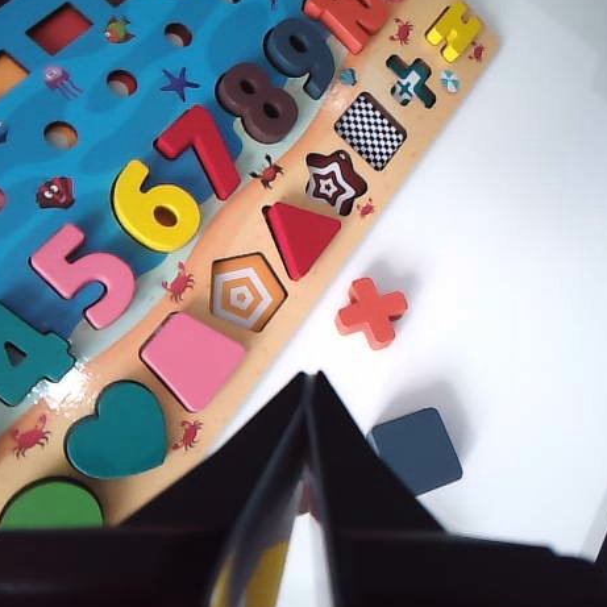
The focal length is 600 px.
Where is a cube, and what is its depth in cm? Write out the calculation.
Pixel: (416, 449)
Opposite edges: (400, 417), (430, 490)
Apparent span = √((430 − 400)² + (490 − 417)²) = 79 px
Physical span ≈ 3.5 cm
Depth = focal length × physical span ÷ apparent span = 600 × 3.5 ÷ 79 = 26.6 cm
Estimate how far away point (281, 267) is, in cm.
30.0
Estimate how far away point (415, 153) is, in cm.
35.1
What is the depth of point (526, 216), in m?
0.362
